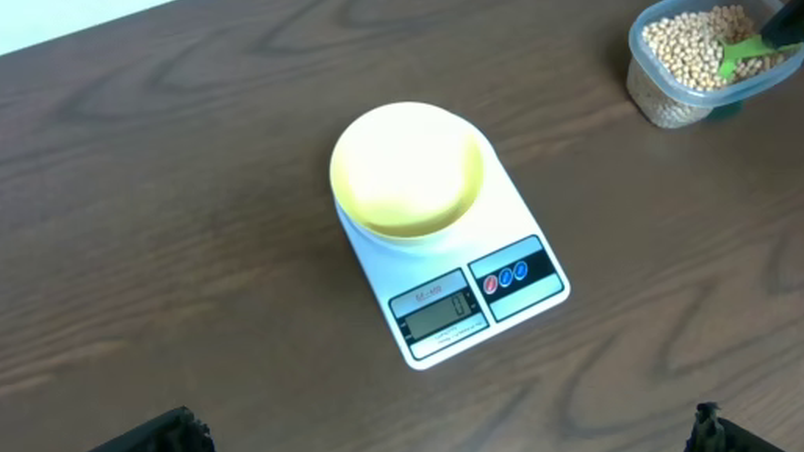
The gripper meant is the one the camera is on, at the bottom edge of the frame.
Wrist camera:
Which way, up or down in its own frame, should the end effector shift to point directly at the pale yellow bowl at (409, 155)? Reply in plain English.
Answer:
Shift down.
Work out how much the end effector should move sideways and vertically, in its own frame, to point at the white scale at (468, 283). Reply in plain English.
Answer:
Move 0.5 in right and 5.0 in down.
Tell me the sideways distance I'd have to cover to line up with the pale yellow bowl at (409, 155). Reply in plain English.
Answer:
1.5 in left.
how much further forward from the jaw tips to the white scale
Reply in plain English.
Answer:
11.9 in ahead.
